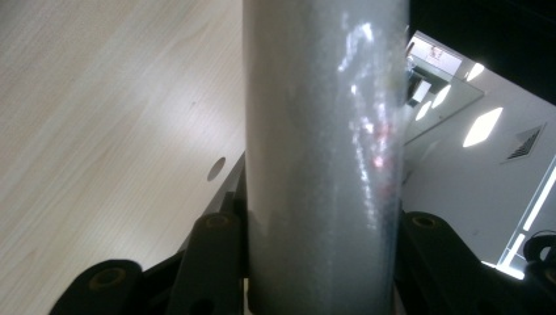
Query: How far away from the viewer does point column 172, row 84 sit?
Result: Approximately 270 mm.
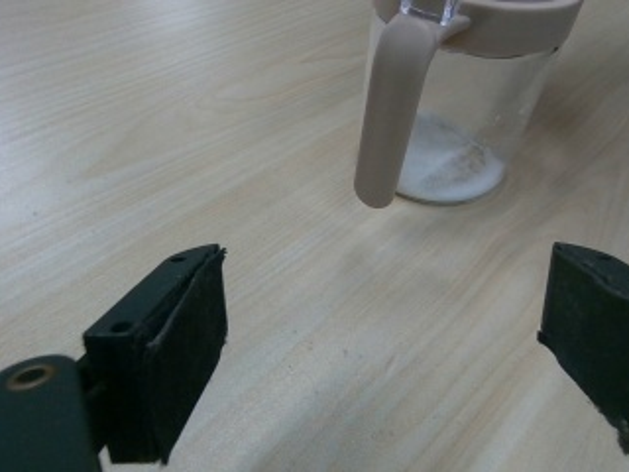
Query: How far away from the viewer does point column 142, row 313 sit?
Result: Approximately 69 mm.
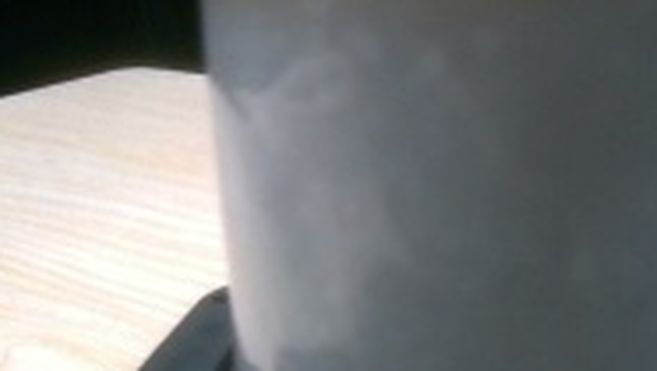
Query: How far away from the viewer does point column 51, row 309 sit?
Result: Approximately 307 mm.
